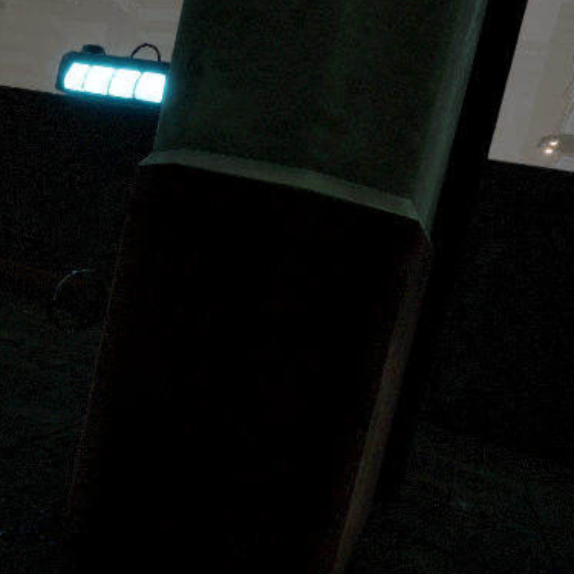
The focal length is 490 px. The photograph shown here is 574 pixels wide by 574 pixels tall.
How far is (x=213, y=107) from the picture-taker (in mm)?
1209

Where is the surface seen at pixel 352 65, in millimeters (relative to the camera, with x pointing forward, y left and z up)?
(1117, -152, 504)

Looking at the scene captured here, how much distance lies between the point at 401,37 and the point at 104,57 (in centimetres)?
439

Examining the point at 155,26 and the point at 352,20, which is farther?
the point at 155,26

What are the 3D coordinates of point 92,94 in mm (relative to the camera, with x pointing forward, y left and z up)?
(4762, 1823, 1827)

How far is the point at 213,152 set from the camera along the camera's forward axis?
3.96 ft

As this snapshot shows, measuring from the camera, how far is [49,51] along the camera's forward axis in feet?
247

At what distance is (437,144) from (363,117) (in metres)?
0.38

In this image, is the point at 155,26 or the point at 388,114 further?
the point at 155,26

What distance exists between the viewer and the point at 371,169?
116cm

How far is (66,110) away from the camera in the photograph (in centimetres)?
487

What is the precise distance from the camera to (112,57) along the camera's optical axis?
470 centimetres

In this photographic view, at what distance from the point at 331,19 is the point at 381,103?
0.21 metres

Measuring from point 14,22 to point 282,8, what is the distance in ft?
307

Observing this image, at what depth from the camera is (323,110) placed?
1.11 m

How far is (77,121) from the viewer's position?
190 inches

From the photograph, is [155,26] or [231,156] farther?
[155,26]

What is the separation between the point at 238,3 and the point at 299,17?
0.54 feet

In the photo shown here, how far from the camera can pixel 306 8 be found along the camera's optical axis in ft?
3.72

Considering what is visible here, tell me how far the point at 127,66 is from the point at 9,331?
2.63 m

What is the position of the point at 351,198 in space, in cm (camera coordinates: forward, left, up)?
(112, -15, 21)
